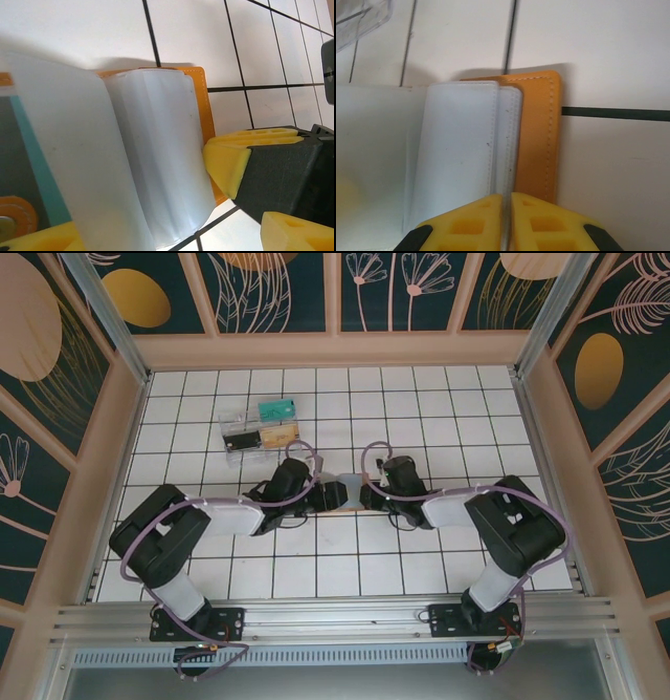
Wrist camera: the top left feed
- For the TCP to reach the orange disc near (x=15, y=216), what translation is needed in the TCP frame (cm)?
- Left 7.0 cm, then up 0.4 cm, then back 0.1 cm.
